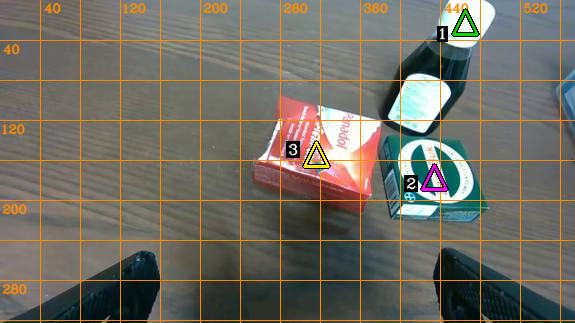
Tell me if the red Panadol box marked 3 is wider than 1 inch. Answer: Yes.
